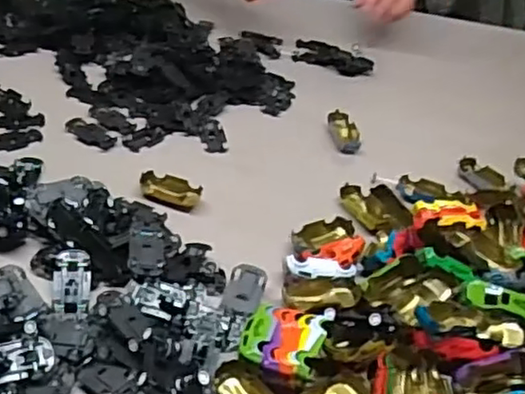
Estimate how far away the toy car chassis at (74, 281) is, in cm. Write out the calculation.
Opposite edges: (71, 249), (71, 313)
Physical size ≈ 5.5 cm
Apparent size = 313 - 249 = 64 px
Focal length ≈ 640 px
Depth = focal length · physical size / apparent size = 640 · 5.5 / 64 = 55.0 cm
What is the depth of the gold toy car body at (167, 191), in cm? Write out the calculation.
Opposite edges: (139, 180), (200, 201)
Physical size ≈ 6.6 cm
Apparent size = √((200 - 139)² + (201 - 180)²) = 65 px
Depth = focal length · physical size / apparent size = 640 · 6.6 / 65 = 65.0 cm
